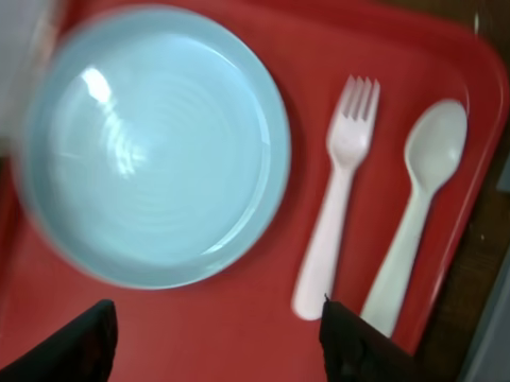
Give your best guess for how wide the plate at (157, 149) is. Approximately 7.4 inches
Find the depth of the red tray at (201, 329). Approximately 9.7 inches
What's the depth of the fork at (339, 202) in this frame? Approximately 8.9 inches
